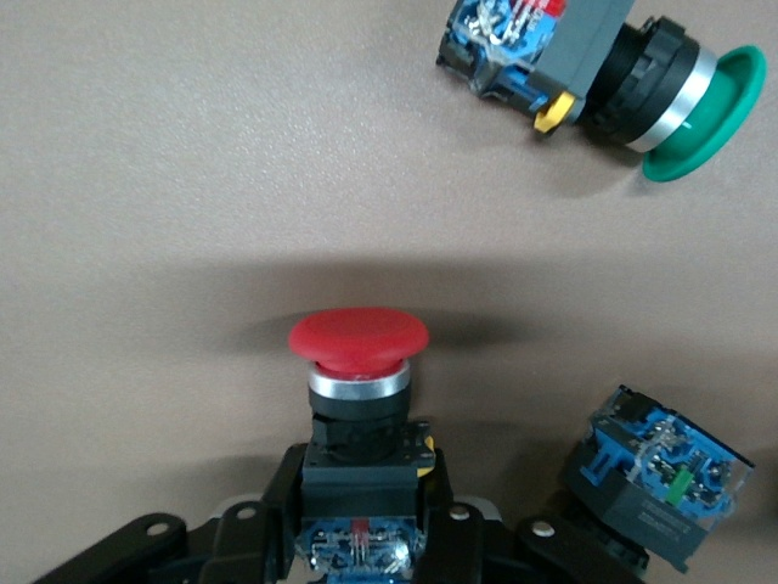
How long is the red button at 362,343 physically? Approx. 38 millimeters.
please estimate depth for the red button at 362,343 Approx. 125 millimeters.
